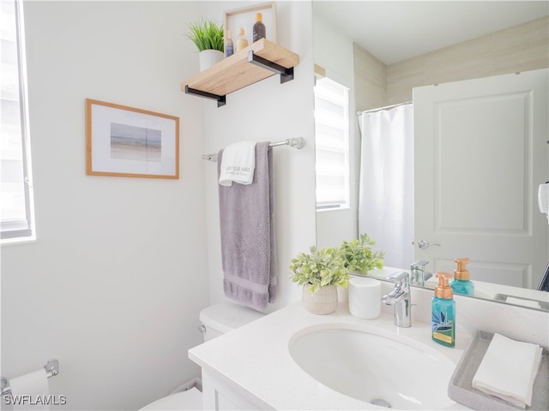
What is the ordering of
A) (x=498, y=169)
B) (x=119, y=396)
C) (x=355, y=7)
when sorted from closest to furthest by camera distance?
(x=498, y=169) < (x=355, y=7) < (x=119, y=396)

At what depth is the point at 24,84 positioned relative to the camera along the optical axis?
3.51 ft

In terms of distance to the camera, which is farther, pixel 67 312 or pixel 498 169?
pixel 67 312

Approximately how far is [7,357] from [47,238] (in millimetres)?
441

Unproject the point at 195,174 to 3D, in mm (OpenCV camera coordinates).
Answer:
(-449, -177, 1595)

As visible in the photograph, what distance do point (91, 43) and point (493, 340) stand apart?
5.73ft

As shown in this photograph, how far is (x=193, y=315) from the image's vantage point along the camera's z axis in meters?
1.60

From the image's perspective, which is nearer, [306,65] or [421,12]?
[421,12]

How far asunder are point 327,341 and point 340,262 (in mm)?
249

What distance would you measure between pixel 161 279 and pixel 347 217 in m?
1.01

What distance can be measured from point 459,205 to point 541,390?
449 millimetres

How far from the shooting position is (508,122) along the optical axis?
725 mm

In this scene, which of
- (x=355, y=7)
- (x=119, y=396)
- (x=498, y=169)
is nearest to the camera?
(x=498, y=169)

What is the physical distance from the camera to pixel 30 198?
3.57 feet

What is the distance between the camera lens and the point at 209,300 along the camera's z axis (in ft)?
5.50

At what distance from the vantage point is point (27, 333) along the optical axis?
1.07m

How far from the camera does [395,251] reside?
95cm

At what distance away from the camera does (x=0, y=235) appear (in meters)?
1.04

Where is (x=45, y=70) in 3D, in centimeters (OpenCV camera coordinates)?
(-90, -53, 110)

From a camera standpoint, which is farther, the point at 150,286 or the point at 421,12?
the point at 150,286

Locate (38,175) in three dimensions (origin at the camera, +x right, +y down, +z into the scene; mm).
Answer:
(-913, -114, 1089)

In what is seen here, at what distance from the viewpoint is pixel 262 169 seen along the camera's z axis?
1.17 m

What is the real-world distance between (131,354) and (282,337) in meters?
0.98
